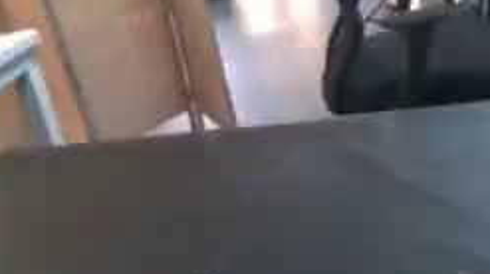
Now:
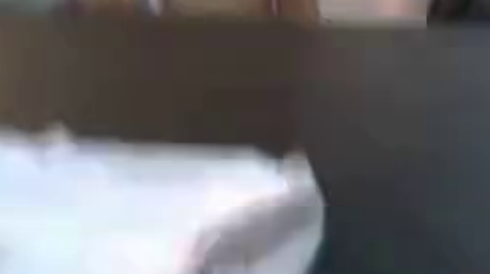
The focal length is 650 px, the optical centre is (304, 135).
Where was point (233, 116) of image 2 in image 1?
[77, 267]
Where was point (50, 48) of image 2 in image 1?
out of view
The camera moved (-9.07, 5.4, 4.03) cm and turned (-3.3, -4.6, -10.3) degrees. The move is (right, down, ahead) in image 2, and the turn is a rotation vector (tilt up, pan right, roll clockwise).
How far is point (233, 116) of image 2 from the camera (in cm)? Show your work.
Match in image 1: (77, 267)
Lens distortion: small
Without the rotation = (77, 267) rotated by (3.3, 4.6, 10.3) degrees = (120, 189)
Disparity in x = 120 - 233 = -113 px
Pixels from centre = 120 - 304 = -184 px
Depth = (focal length * move right - pixels from centre * move ahead) / disparity = (650 * (-9.07) - (-184) * 4.03) / (-113) = (-5895.5 - (-741.52)) / (-113) = -5153.98 / (-113) = 45.6 cm
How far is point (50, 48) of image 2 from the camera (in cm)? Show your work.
Match in image 1: out of view, so can't triangulate
Estimated depth ≈ 59.7 cm
